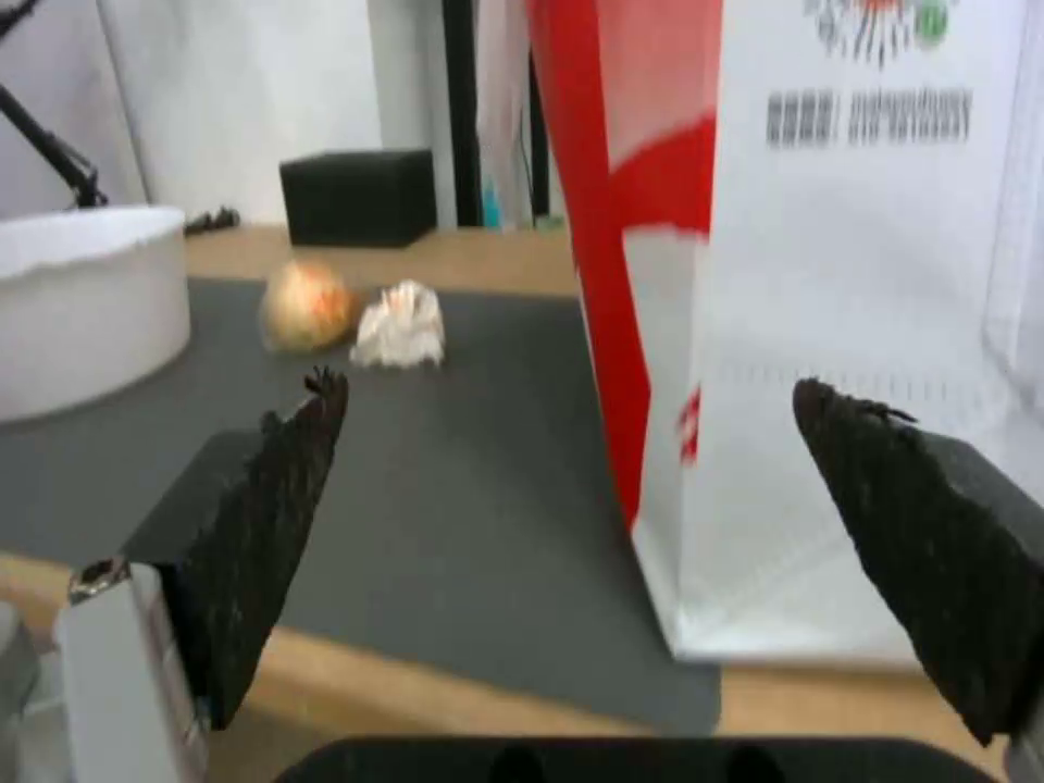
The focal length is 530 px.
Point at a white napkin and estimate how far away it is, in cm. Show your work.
Position in the image: (400, 327)
Opposite edges: (360, 324), (442, 324)
Apparent size = 442 - 360 = 82 px
Physical size ~ 7.4 cm
Distance = focal length * physical size / apparent size = 530 * 7.4 / 82 = 47.8 cm
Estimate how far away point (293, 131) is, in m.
0.922
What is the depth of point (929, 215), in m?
0.164
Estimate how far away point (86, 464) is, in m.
0.393
